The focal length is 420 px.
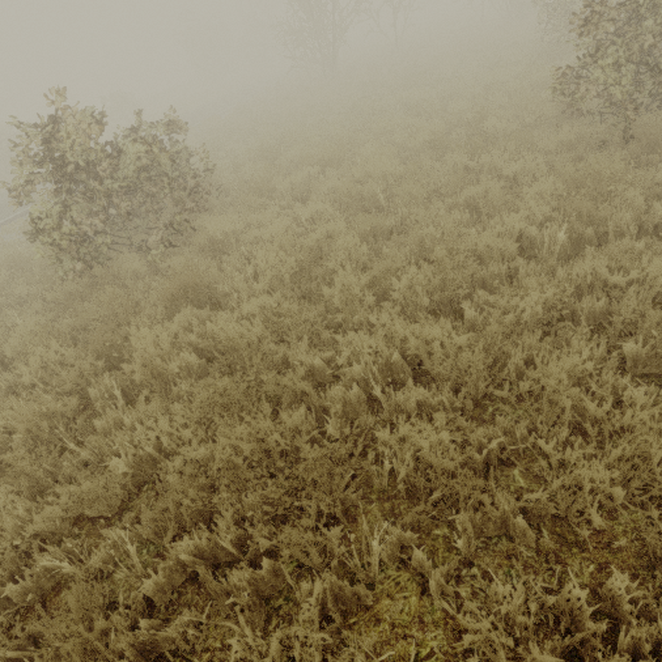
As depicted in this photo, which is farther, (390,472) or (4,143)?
(4,143)

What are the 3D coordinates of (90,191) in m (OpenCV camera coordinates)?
(-4.05, -2.36, 6.72)

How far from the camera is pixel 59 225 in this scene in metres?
6.33

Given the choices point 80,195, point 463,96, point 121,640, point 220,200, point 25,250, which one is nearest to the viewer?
point 121,640

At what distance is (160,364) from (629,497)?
396cm

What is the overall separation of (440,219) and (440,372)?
2685mm

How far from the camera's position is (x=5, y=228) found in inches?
496

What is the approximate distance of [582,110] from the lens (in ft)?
24.9

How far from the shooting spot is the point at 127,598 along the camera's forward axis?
2.91m

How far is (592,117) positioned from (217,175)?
25.4 feet

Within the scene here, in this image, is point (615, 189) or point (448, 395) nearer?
point (448, 395)

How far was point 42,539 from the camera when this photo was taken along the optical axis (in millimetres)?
3435

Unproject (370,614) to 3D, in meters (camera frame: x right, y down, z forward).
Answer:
(0.23, 1.66, 2.55)

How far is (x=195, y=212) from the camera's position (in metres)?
7.99

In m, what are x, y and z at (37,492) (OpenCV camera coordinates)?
(-2.75, 1.50, 3.79)

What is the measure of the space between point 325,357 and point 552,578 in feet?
7.88

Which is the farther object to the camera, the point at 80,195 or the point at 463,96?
the point at 463,96

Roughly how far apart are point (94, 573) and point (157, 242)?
20.3 feet

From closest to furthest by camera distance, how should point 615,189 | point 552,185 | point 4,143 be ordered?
point 615,189 < point 552,185 < point 4,143

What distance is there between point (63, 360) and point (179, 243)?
2859mm

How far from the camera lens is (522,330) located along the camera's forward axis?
154 inches

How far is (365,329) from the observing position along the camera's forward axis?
4.38m

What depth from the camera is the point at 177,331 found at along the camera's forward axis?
4.89 m
